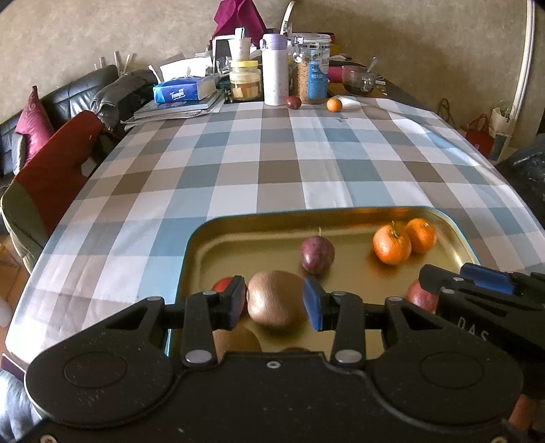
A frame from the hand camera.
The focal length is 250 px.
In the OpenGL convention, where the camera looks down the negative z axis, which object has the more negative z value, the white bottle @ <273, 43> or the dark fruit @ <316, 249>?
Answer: the white bottle
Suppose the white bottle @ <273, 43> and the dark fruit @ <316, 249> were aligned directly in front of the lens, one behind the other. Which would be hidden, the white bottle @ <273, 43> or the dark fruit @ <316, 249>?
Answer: the white bottle
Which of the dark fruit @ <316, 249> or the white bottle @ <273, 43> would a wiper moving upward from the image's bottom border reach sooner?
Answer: the dark fruit
